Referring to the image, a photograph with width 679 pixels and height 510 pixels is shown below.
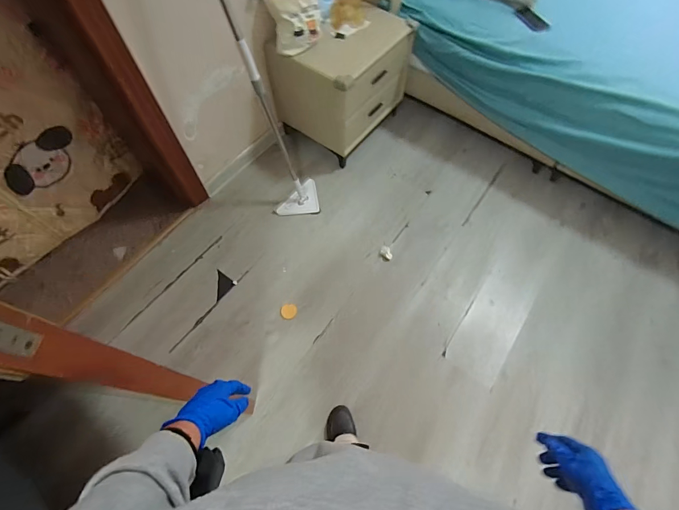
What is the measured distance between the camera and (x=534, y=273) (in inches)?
53.19

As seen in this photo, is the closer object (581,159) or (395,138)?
(581,159)

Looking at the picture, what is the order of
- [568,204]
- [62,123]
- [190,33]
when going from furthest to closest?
[568,204], [62,123], [190,33]

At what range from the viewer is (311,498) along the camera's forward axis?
20.3 cm

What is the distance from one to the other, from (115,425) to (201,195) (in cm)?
88.3

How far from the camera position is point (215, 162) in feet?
4.751

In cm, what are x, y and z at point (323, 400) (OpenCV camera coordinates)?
(-5.1, 48.2, 115.8)

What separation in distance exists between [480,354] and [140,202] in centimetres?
150.1

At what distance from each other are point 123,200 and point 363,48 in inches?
45.82

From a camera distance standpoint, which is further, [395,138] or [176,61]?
[395,138]

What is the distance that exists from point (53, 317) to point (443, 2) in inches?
75.20

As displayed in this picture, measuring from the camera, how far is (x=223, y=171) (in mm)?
1504

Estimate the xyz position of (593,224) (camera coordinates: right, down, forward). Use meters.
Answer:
(1.142, -0.139, 1.513)

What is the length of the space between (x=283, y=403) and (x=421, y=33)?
1518 millimetres

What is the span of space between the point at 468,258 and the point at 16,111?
5.237ft

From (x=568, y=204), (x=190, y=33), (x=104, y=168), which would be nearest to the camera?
(x=190, y=33)

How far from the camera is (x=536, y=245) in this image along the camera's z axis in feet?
4.515

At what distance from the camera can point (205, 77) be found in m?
1.156

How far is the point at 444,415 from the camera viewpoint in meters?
1.146

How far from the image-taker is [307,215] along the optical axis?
1.491 m

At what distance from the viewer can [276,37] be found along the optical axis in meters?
1.223

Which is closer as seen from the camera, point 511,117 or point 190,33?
point 190,33

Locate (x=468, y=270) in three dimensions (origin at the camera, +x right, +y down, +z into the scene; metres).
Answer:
(0.520, 0.061, 1.377)
